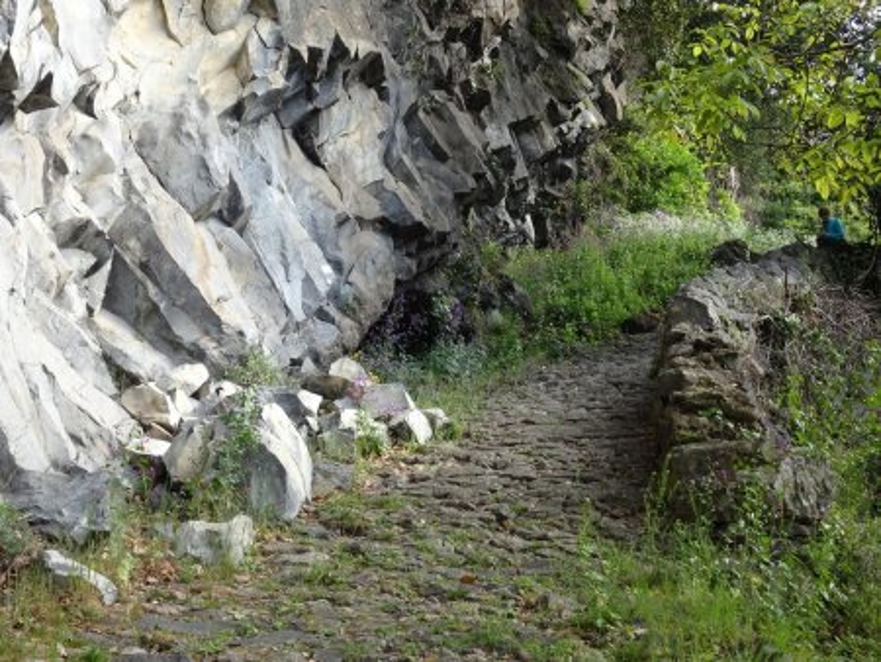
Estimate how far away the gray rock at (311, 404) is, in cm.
929.3
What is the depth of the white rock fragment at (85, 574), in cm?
544.9
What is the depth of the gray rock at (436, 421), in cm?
1041.4
